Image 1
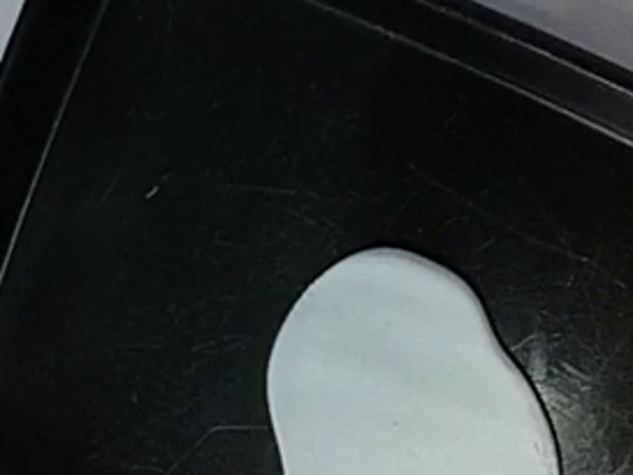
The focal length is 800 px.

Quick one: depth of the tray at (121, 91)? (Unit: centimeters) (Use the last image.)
I'd say 26.8 cm.

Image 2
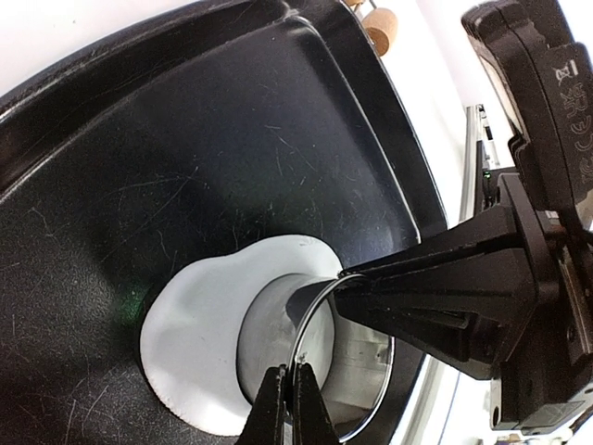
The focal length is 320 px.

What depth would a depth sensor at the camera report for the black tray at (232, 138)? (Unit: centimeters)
Estimated at 11.1 cm.

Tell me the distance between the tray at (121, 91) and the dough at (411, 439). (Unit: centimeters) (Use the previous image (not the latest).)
They're about 15.1 cm apart.

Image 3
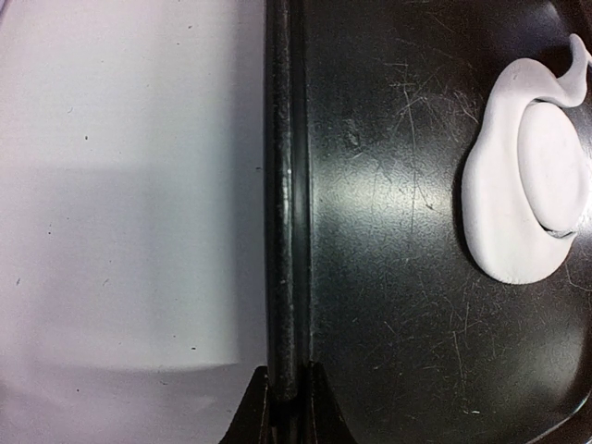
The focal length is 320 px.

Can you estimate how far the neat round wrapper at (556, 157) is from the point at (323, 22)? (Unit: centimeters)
Looks like 11.9 cm.

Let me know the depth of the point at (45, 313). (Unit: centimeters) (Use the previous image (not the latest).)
Approximately 6.3 cm.

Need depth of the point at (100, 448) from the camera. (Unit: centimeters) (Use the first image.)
The point at (100, 448) sits about 28.0 cm away.

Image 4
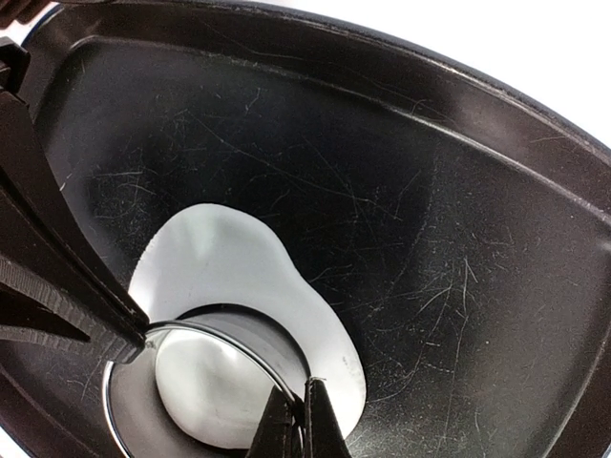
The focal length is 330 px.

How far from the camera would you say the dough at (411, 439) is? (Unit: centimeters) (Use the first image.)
Depth: 24.0 cm.

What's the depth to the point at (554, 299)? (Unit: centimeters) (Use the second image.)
Somewhere near 7.0 cm.

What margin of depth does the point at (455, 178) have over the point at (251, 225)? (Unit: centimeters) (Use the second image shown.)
Just about 23.3 cm.

